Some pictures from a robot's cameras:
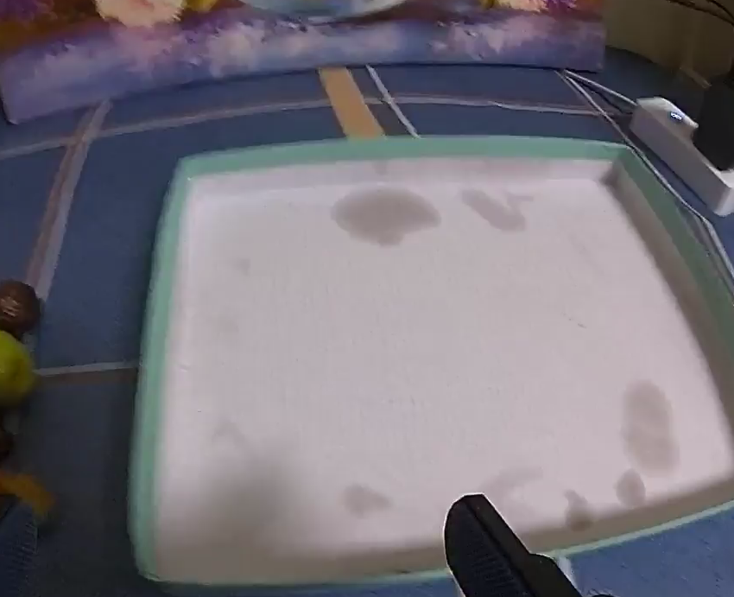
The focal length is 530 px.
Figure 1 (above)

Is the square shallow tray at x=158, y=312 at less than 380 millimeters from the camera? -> yep
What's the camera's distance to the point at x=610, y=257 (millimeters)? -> 294
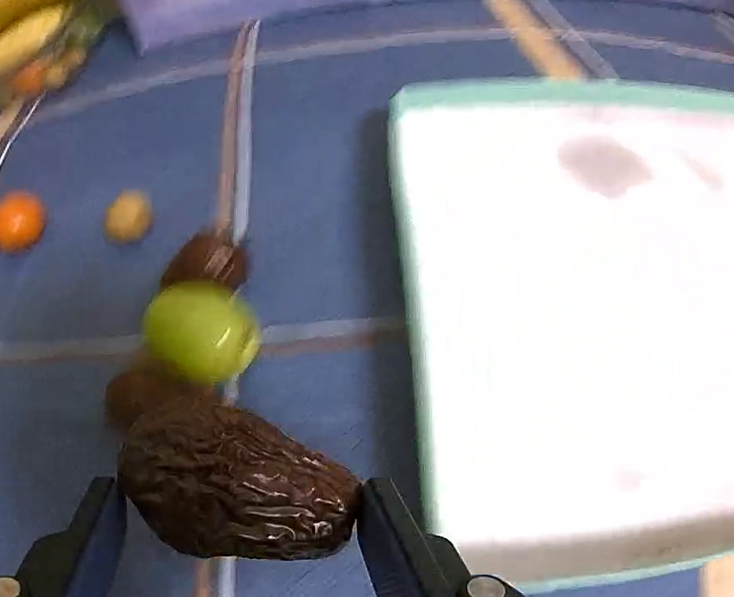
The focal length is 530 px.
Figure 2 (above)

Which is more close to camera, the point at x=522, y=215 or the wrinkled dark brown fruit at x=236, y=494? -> wrinkled dark brown fruit at x=236, y=494
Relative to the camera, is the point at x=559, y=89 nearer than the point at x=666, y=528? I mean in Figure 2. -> nope
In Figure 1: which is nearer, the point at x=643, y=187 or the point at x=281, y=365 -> point at x=281, y=365
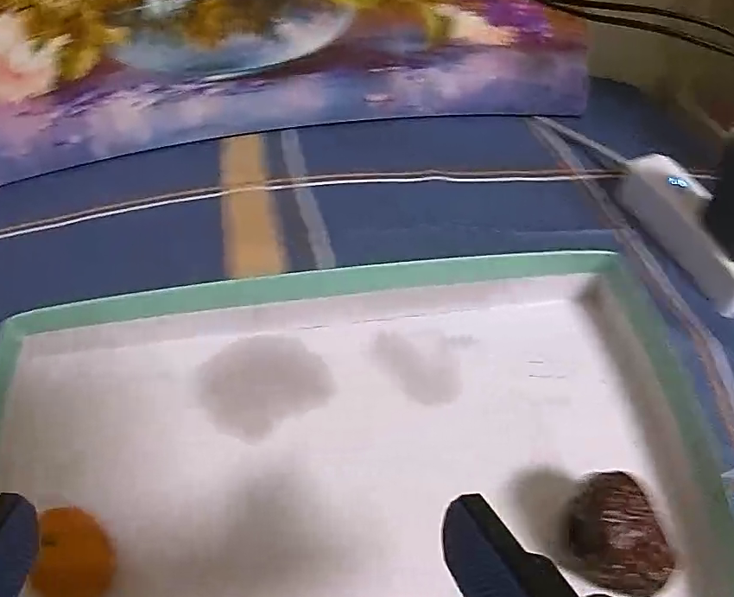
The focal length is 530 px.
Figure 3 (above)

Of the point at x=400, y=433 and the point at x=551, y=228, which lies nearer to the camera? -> point at x=400, y=433
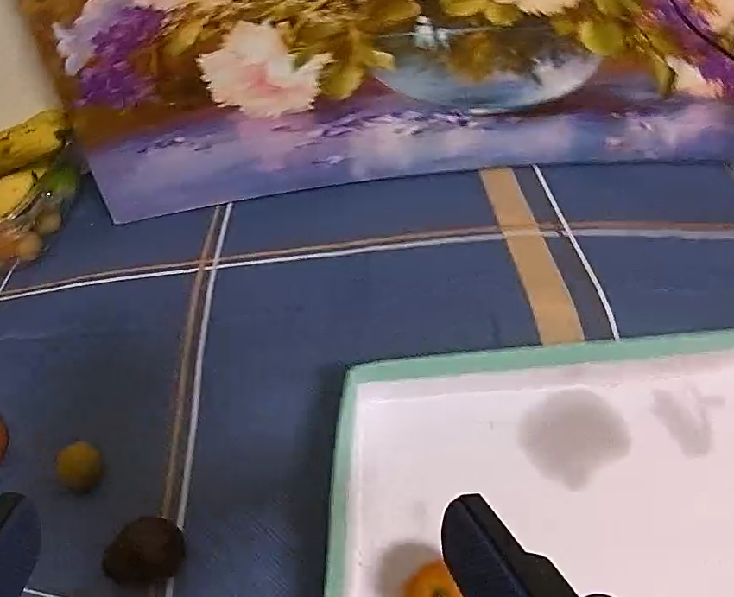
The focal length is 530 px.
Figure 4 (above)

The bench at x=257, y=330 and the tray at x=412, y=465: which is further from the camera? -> bench
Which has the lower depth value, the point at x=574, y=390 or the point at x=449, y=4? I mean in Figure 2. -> point at x=574, y=390
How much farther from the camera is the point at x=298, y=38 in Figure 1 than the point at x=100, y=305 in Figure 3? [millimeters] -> 214
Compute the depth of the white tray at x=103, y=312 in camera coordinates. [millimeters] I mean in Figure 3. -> 209
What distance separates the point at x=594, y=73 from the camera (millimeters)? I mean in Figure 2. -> 308
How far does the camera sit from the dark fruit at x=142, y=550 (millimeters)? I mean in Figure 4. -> 201
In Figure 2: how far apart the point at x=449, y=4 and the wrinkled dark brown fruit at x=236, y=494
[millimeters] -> 400
